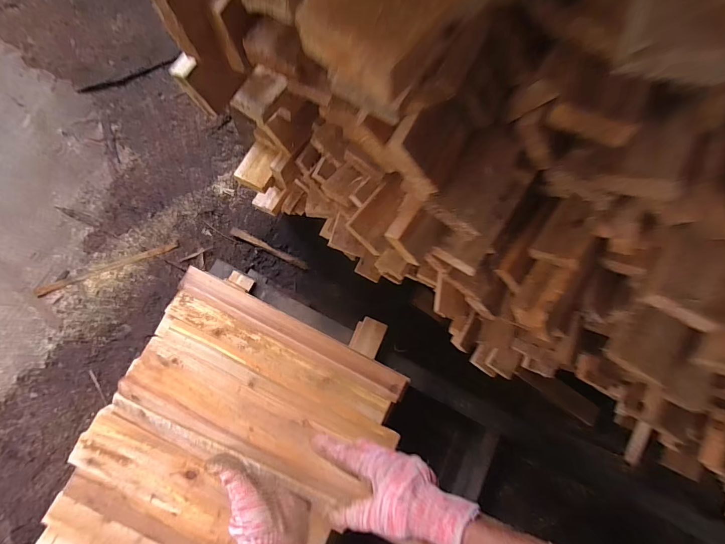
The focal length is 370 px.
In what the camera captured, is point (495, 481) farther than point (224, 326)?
Yes

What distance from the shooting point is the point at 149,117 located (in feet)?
3.117

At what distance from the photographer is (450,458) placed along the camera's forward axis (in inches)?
36.03

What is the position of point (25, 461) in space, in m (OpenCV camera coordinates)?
(-0.730, 0.411, 0.800)

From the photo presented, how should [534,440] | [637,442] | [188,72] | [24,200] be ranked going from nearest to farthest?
[188,72] → [637,442] → [24,200] → [534,440]

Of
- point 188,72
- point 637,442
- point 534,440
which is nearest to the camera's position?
point 188,72

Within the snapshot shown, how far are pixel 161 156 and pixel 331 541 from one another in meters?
0.987

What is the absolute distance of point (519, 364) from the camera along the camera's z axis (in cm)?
72.0

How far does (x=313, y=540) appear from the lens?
697 mm

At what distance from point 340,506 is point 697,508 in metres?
1.034

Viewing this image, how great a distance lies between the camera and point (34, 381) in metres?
0.825

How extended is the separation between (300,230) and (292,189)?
0.303 m

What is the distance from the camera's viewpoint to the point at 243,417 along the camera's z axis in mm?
422

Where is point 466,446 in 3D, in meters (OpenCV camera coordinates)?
(0.258, 0.434, 0.916)

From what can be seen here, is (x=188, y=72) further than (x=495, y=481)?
No

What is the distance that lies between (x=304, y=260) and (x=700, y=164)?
825 millimetres

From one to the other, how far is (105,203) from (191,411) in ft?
2.405

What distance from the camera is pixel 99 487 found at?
2.221 ft

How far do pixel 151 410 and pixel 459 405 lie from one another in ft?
2.125

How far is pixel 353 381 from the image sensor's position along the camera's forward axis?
0.740 meters

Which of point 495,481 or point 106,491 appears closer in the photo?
point 106,491

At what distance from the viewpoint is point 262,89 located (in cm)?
43.8

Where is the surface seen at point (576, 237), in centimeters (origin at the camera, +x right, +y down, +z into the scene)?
(23.3, -3.8, 40.1)
